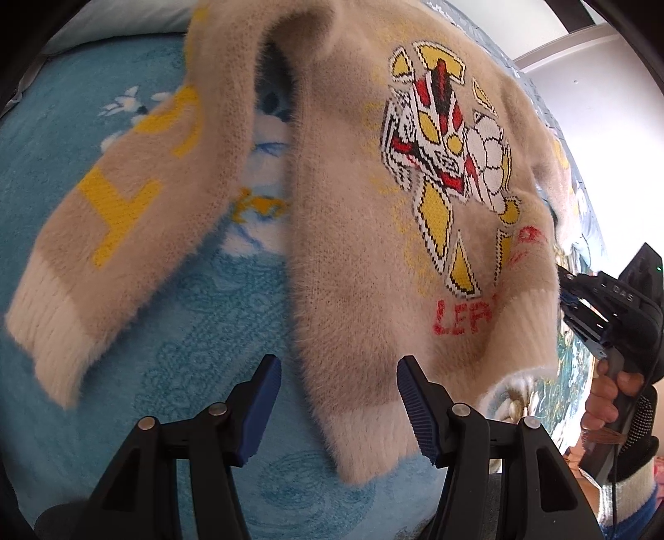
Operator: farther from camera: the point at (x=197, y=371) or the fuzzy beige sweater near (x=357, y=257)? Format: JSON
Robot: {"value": "fuzzy beige sweater near (x=357, y=257)"}
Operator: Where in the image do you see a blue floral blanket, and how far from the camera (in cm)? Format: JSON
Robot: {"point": [174, 340], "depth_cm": 10}
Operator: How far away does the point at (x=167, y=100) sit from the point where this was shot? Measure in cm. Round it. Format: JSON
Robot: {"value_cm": 10}
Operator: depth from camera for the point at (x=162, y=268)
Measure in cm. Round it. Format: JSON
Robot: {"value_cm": 10}
